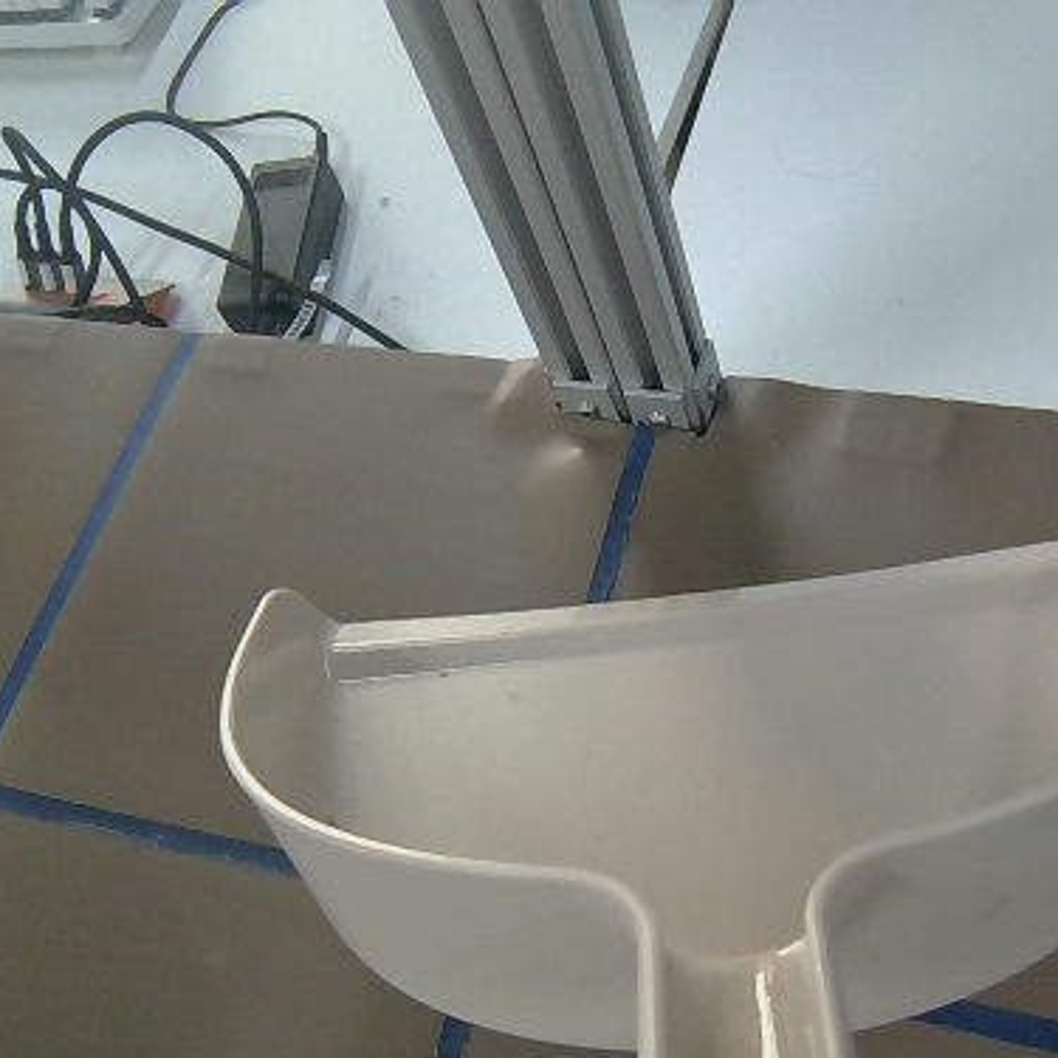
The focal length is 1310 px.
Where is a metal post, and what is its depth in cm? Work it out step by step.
Location: (571, 227)
Endpoints: (490, 240), (663, 164)
Size in pixels = sqrt((663 - 490)^2 + (240 - 164)^2) = 189 px
True size: about 6.8 cm
Depth = focal length * true size / size in pixels = 1310 * 6.8 / 189 = 47.1 cm
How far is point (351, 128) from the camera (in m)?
0.785
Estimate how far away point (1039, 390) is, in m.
0.605
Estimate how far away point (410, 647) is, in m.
0.270
